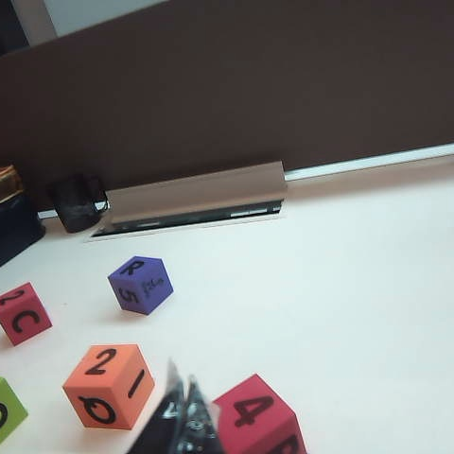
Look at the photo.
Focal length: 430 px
**Question:** Am I right that the orange block at [109, 384] is wider than 0.044 m?
**Answer:** yes

**Question:** How far off is the orange block at [109, 384] from whoever took this picture, in metres? Roughly is fine.
**Answer:** 0.36 m

